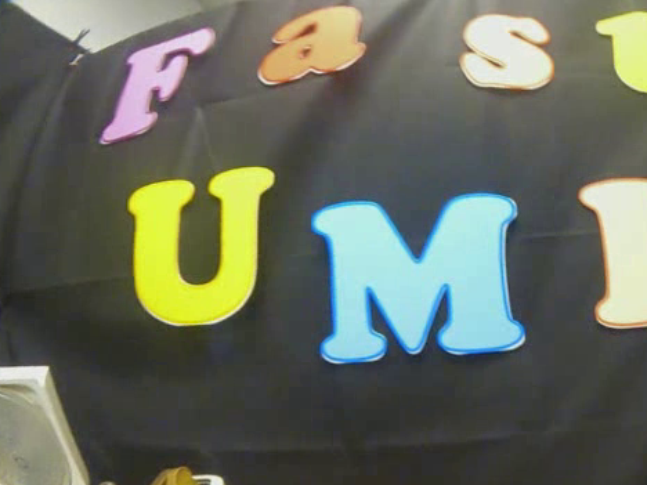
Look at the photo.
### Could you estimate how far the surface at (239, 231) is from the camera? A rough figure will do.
Roughly 82 cm.

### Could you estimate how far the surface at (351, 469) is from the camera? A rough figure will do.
Roughly 69 cm.

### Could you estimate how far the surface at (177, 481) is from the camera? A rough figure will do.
Roughly 54 cm.

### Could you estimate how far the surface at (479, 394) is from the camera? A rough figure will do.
Roughly 66 cm.

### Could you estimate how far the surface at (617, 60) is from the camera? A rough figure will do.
Roughly 76 cm.

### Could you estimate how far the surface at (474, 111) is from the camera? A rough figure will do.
Roughly 78 cm.

